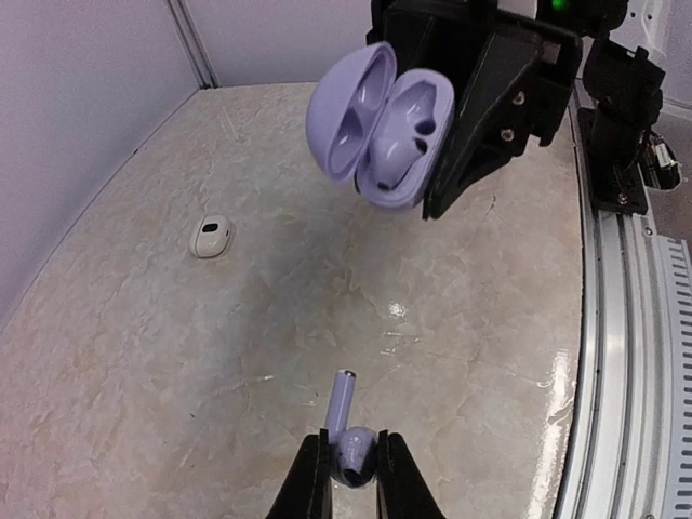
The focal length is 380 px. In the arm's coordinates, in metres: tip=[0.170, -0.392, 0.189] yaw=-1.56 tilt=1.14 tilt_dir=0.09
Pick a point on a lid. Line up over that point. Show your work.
Lid: at (347, 102)
Spot straight below the gripper: (351, 449)
Offset right in the picture ≈ 0.011 m
Offset up in the picture ≈ 0.077 m
Picture right, in the arm's axes = (cos(yaw), sin(yaw)) = (cos(-1.56), sin(-1.56)) = (0.011, -1.000)
Picture up, in the arm's axes = (-sin(yaw), cos(yaw)) = (1.000, 0.011)
Move = offset right × picture right + offset up × picture up = 0.011 × (0.011, -1.000) + 0.077 × (1.000, 0.011) = (0.077, -0.010) m
Goal = tip + move = (0.170, -0.392) + (0.077, -0.010) = (0.247, -0.402) m
Length of the move = √(0.077² + (-0.010)²) = 0.078 m
Lined up before moving (within 0.02 m)? 0.078 ≥ 0.02, so no
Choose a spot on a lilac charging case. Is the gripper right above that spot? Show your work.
Lilac charging case: at (375, 129)
Spot straight below the gripper: (351, 449)
Offset right in the picture ≈ 0.017 m
Offset up in the picture ≈ 0.081 m
Picture right, in the arm's axes = (cos(yaw), sin(yaw)) = (cos(-1.56), sin(-1.56)) = (0.011, -1.000)
Picture up, in the arm's axes = (-sin(yaw), cos(yaw)) = (1.000, 0.011)
Move = offset right × picture right + offset up × picture up = 0.017 × (0.011, -1.000) + 0.081 × (1.000, 0.011) = (0.081, -0.016) m
Goal = tip + move = (0.170, -0.392) + (0.081, -0.016) = (0.251, -0.408) m
Length of the move = √(0.081² + (-0.016)²) = 0.083 m
Lined up (within 0.02 m)? 0.083 ≥ 0.02, so no
